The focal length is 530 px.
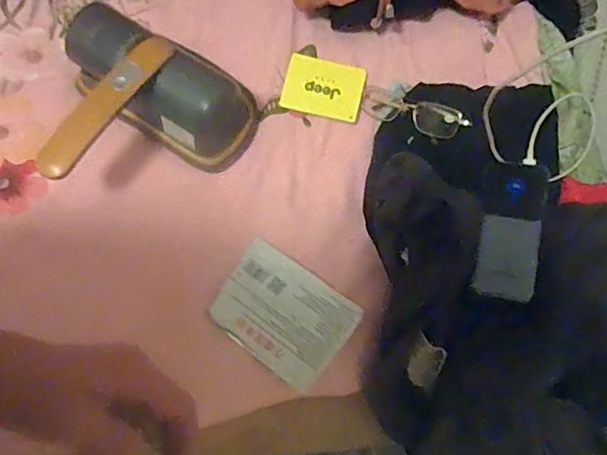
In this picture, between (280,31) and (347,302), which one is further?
(280,31)

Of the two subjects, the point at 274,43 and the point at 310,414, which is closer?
the point at 310,414

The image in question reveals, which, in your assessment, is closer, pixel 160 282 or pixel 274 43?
pixel 160 282

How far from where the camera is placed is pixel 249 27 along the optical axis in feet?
2.017

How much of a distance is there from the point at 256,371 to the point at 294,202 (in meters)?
0.190

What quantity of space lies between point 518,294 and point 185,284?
0.317 meters

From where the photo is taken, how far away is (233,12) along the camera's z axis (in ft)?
2.065

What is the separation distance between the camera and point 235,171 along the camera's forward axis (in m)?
0.586

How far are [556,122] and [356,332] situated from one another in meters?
0.315

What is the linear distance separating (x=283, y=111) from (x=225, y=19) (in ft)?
0.453

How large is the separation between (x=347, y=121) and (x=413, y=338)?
0.256m

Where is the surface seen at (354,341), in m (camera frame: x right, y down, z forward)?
(0.049, 0.111, 0.511)

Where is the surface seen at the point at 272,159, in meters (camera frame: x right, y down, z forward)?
(-0.035, -0.078, 0.595)

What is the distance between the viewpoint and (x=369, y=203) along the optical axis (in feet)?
1.762

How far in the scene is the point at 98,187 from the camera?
0.560 m

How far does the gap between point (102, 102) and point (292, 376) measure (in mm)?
313

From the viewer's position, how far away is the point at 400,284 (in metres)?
0.490

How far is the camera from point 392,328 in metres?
0.494

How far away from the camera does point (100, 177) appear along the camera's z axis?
0.562 m

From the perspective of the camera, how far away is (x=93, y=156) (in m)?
0.560

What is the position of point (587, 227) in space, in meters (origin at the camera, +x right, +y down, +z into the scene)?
(0.256, 0.000, 0.473)
